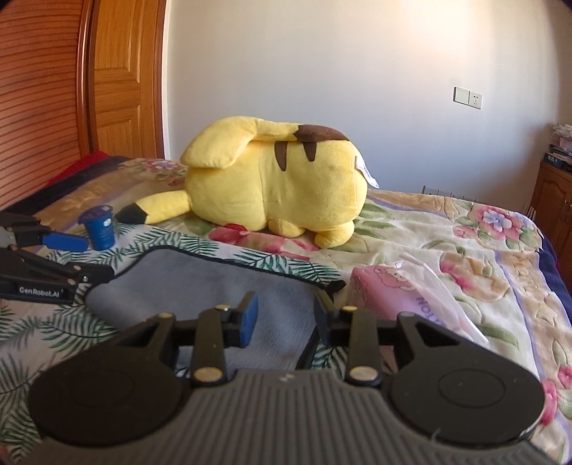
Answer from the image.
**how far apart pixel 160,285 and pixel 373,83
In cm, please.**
Best guess: 131.6 cm.

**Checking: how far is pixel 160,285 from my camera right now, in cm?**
Estimated at 31.0 cm.

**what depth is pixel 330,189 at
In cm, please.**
43.9 cm.

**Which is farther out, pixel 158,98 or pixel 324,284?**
Pixel 158,98 lies farther out.

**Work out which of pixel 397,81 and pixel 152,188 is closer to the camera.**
Pixel 152,188.

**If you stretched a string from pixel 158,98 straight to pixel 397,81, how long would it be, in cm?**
Estimated: 145.9 cm.

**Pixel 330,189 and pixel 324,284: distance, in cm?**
Estimated: 17.4 cm.

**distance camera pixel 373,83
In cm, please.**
113.9 cm, roughly.

